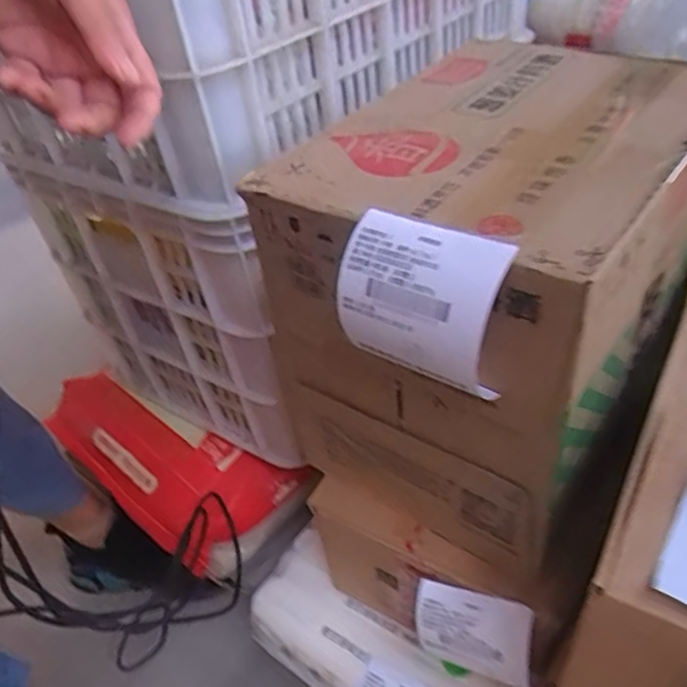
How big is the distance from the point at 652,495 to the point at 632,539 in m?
0.026

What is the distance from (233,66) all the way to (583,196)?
0.851ft

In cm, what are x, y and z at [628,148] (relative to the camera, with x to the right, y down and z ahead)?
(14.7, -9.9, 32.6)

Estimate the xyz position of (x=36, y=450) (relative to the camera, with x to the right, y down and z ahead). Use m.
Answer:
(-0.359, 0.128, 0.742)

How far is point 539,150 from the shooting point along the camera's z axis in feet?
1.133

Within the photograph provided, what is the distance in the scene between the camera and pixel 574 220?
0.295m

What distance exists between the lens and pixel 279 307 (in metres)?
0.408

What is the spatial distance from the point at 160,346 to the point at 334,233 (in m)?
0.399

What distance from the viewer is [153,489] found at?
0.718 meters

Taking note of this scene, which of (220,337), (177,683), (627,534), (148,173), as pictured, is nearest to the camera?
(627,534)

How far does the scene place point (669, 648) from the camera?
240 millimetres

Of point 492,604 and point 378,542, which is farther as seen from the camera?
point 378,542

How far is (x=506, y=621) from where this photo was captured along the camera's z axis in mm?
394

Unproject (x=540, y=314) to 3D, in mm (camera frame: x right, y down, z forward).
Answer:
(86, -12, 271)

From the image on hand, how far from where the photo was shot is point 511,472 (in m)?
0.349

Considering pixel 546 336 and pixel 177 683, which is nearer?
pixel 546 336

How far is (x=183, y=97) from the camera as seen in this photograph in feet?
1.452

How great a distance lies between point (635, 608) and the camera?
24.2cm

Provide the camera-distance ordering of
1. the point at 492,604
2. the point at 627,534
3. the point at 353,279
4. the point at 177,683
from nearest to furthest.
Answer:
the point at 627,534, the point at 353,279, the point at 492,604, the point at 177,683

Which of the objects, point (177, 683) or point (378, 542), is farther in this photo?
point (177, 683)

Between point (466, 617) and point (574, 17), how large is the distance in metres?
0.741

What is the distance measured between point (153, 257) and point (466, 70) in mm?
302

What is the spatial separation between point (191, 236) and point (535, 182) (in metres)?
0.283
